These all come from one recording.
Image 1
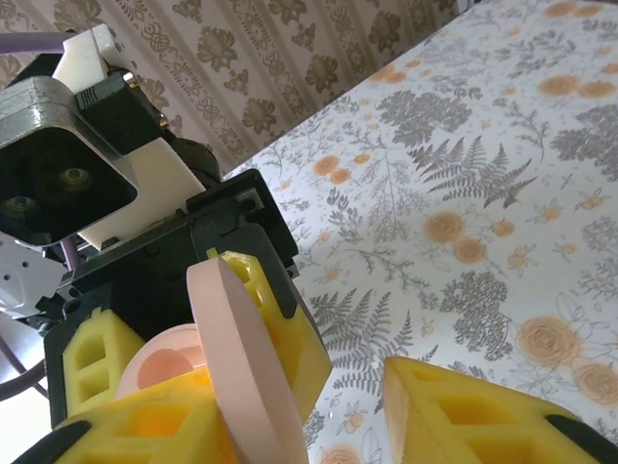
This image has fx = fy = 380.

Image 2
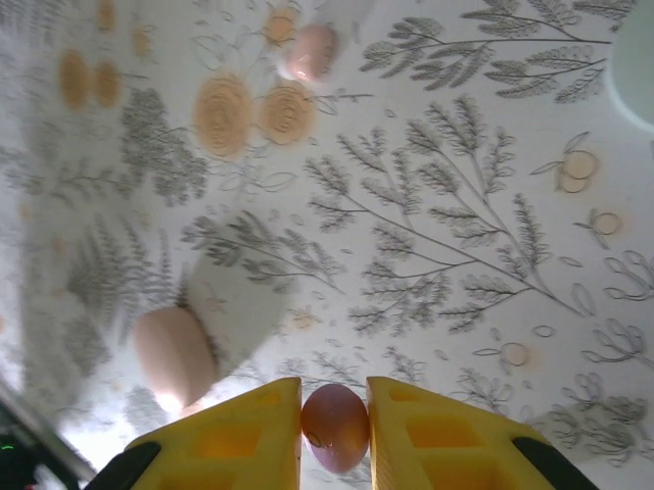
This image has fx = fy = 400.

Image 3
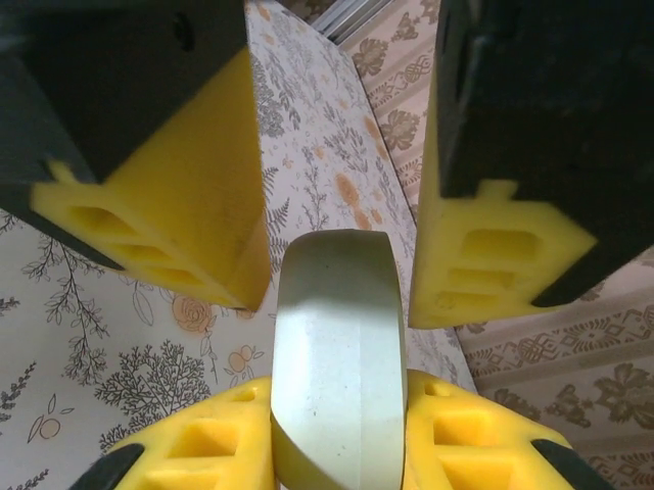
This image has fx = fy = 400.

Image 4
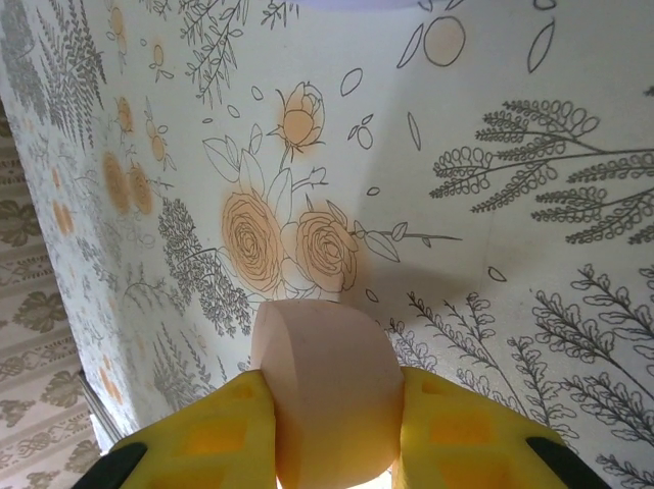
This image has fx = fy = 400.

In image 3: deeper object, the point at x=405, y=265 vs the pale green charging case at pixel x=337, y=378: the point at x=405, y=265
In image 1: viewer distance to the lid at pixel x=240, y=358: 7.4cm
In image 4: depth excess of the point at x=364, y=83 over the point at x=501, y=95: 2.1cm
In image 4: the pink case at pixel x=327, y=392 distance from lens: 7.6cm
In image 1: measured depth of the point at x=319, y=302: 41.3cm
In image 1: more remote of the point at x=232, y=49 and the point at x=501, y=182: the point at x=232, y=49
